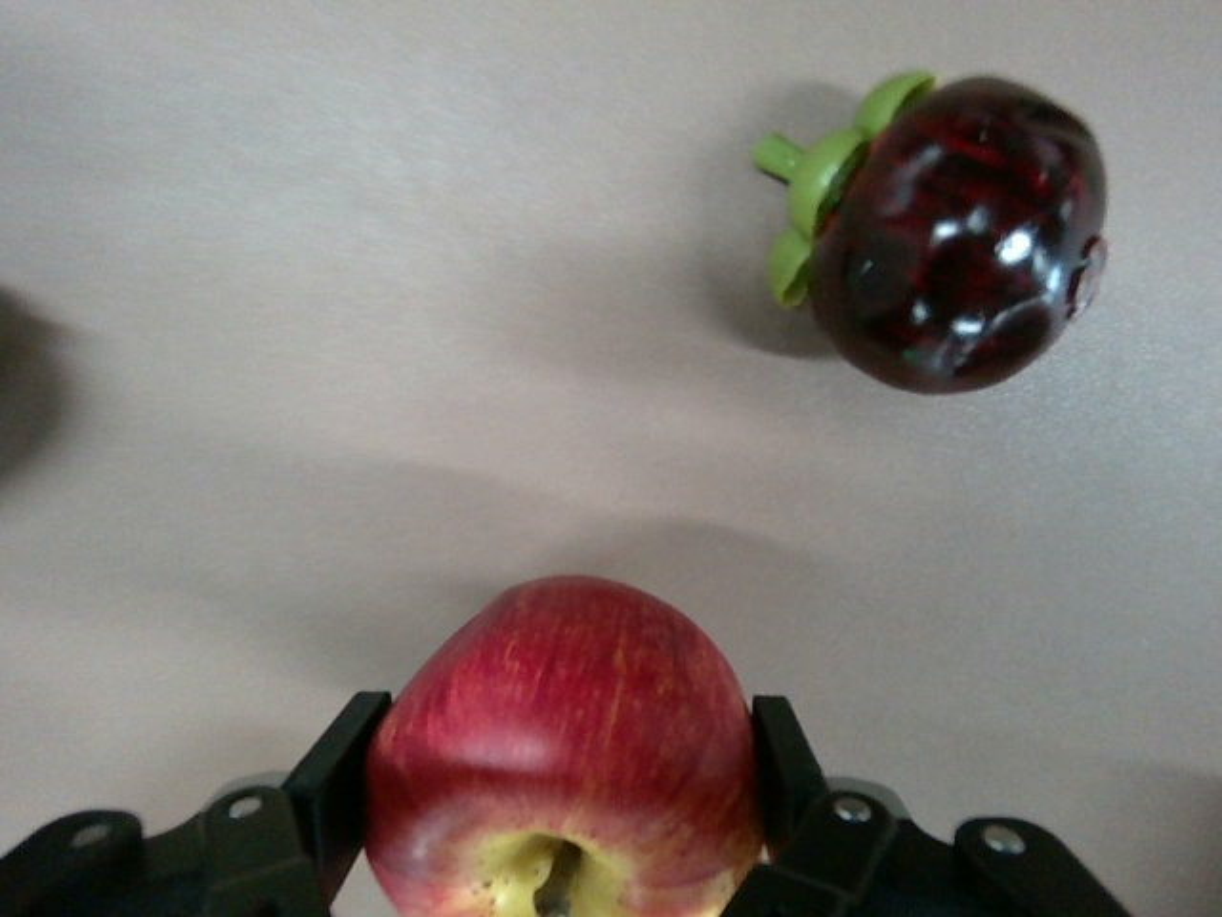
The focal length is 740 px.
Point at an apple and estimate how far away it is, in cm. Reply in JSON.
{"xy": [564, 707], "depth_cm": 11.0}
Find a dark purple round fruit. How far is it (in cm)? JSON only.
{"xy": [957, 232], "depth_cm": 13.5}
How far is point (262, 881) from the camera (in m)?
0.087
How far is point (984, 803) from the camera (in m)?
0.228
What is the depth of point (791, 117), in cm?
17.7
